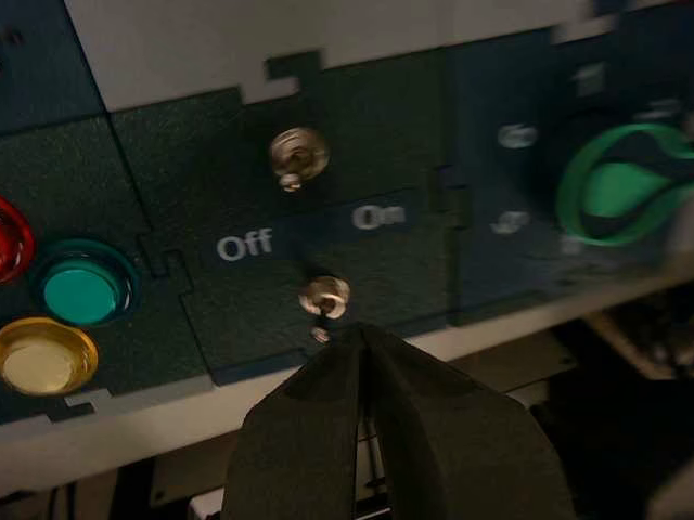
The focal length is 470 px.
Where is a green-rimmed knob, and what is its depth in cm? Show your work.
Position in the image: (81, 275)
Edge pixels: (84, 239), (84, 325)
Size in pixels = 325 - 239 = 86 px
Actual size ~ 2.8 cm
Depth = focal length * actual size / size in pixels = 470 * 2.8 / 86 = 15.3 cm
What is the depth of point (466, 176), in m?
0.16
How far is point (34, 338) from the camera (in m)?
0.15
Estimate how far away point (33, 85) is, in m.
0.12
